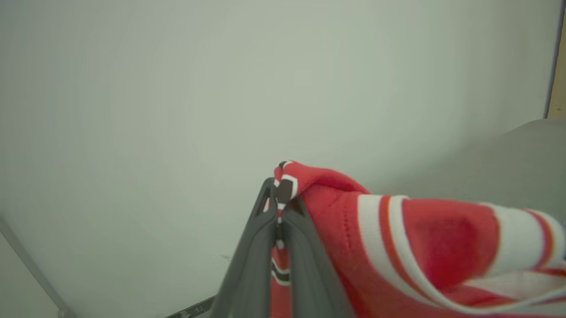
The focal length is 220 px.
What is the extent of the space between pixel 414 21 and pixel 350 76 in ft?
1.142

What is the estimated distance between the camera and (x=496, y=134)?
112.7cm

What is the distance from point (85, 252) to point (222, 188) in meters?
0.442

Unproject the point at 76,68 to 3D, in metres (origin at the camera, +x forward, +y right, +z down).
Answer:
(0.524, -0.523, -0.219)

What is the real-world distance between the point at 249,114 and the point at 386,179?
65.0 centimetres

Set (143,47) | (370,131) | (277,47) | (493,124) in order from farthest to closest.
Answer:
(493,124) > (370,131) > (277,47) > (143,47)

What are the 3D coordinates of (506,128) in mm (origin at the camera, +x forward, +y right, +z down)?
(1140, 1249, -144)

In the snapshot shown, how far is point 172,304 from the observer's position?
740 mm

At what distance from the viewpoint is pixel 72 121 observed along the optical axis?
546mm

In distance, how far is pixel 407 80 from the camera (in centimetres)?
84.9

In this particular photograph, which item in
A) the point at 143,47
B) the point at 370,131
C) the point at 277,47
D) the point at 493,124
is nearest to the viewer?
the point at 143,47

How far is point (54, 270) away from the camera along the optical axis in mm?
586

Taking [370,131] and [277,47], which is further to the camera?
[370,131]

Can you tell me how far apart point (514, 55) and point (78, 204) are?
76.82 inches

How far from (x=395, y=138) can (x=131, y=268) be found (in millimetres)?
1073

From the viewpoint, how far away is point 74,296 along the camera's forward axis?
61.6 cm

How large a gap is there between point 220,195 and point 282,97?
0.380 metres

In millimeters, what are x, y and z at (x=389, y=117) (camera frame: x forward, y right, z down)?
(862, 429, -147)

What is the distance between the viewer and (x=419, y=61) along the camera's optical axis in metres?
0.845

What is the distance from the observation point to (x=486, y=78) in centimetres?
100.1

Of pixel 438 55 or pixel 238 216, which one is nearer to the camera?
pixel 238 216

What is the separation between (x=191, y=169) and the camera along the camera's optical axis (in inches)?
26.28

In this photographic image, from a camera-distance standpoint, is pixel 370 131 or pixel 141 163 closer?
pixel 141 163
